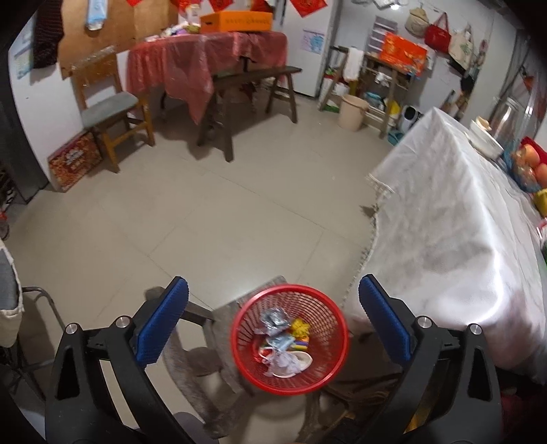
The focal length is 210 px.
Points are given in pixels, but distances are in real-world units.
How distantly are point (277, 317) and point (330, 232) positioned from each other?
0.668 m

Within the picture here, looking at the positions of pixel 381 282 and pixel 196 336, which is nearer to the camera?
pixel 381 282

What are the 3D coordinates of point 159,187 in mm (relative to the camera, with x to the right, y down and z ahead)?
(-647, -178, 1063)

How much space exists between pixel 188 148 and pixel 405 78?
6.683 ft

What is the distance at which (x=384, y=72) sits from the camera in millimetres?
1463

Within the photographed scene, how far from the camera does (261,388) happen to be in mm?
258

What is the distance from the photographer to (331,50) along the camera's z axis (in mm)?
1742

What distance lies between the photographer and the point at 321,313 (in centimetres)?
39.6

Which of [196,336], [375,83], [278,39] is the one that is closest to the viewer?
[196,336]

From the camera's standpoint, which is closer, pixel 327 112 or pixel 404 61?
pixel 404 61

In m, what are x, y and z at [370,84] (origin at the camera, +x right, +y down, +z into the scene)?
(0.956, -1.330, 1.612)

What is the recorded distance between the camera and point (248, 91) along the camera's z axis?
1.701 meters

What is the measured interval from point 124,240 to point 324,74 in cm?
239.6

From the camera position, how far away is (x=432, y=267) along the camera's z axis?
9.06 inches

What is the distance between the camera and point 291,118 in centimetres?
173.9

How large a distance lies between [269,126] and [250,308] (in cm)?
153.6

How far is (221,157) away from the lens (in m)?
1.280

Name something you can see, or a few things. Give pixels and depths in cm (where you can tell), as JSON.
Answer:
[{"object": "grey mat", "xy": [191, 359], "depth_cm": 26.3}, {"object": "wooden chair", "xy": [109, 113], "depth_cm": 81.5}, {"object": "white cloth", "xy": [458, 232]}, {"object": "red mesh basket", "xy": [328, 376]}, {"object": "yellow foam net", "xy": [300, 329]}]
